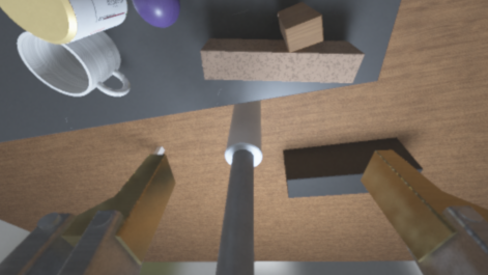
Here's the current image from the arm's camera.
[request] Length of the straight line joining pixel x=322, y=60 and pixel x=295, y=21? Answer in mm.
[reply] 76
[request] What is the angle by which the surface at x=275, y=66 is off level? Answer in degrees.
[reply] 0
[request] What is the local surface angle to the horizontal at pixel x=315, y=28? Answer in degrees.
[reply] 0
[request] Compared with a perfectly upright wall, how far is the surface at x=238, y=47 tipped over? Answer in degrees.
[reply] 1
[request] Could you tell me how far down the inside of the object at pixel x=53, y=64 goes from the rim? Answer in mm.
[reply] 78
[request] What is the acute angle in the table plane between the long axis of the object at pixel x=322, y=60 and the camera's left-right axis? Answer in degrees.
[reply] 0
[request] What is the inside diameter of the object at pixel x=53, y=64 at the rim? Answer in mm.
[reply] 77
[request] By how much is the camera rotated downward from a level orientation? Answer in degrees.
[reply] 50
